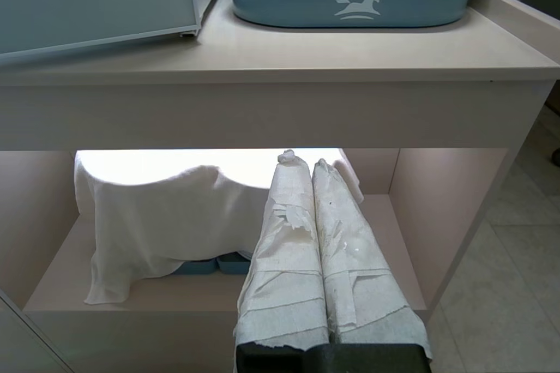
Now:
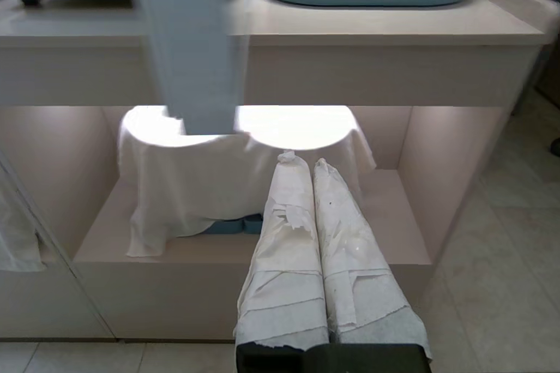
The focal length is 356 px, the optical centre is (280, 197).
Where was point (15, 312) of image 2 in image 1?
out of view
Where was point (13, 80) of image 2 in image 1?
out of view
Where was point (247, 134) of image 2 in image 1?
[215, 169]
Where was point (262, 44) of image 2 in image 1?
[215, 82]
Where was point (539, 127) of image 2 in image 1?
[539, 136]
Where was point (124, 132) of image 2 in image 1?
[77, 168]
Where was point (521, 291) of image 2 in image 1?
[524, 320]
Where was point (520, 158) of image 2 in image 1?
[520, 171]
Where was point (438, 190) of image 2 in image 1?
[435, 229]
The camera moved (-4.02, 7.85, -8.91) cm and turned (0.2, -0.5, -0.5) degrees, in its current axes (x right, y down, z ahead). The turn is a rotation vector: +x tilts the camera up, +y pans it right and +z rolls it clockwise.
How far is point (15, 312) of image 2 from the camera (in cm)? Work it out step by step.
Match in image 1: out of view, so can't triangulate
Estimated depth ≈ 93.1 cm
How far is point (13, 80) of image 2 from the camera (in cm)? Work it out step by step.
Match in image 1: out of view, so can't triangulate
Estimated depth ≈ 49.9 cm
